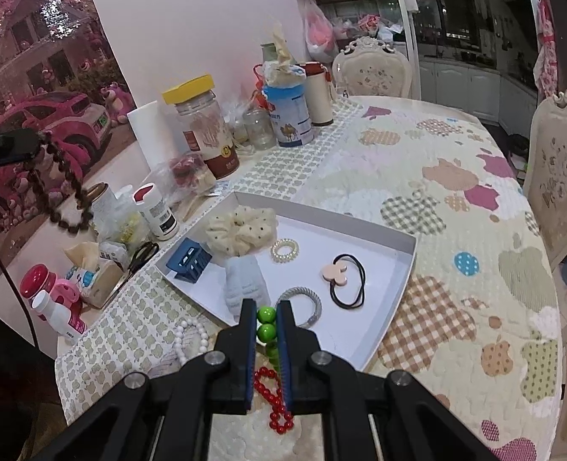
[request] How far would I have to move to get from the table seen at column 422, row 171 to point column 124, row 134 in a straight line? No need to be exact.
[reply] 66 centimetres
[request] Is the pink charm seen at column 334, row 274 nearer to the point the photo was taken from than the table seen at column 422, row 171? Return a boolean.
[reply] True
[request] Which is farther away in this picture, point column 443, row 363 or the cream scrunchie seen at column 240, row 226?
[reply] The cream scrunchie seen at column 240, row 226
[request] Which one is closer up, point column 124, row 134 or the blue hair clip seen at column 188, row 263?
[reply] The blue hair clip seen at column 188, row 263
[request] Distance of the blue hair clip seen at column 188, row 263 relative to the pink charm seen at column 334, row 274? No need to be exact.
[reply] 22 centimetres
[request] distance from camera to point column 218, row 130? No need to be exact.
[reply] 56 centimetres
